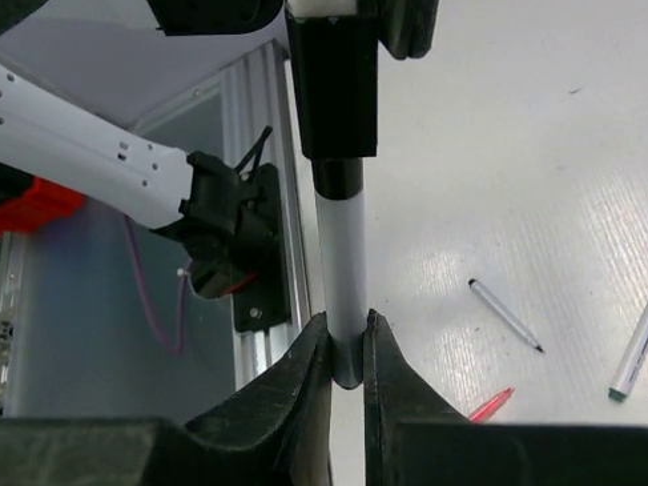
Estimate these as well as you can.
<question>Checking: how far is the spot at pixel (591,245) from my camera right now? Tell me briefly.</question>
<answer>Estimated at 42.4 centimeters.</answer>
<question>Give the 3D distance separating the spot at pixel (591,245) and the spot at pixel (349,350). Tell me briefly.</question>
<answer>Just about 37.1 centimeters.</answer>
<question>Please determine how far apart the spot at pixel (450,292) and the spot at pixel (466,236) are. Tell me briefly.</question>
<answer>Close to 5.6 centimeters.</answer>
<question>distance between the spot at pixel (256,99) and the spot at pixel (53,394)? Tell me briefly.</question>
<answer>roughly 48.2 centimeters</answer>
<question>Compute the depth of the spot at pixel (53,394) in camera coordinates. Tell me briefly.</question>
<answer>72.6 centimeters, roughly.</answer>
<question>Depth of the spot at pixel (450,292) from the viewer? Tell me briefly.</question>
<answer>About 47.8 centimeters from the camera.</answer>
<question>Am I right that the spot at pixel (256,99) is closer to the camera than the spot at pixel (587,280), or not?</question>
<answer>no</answer>
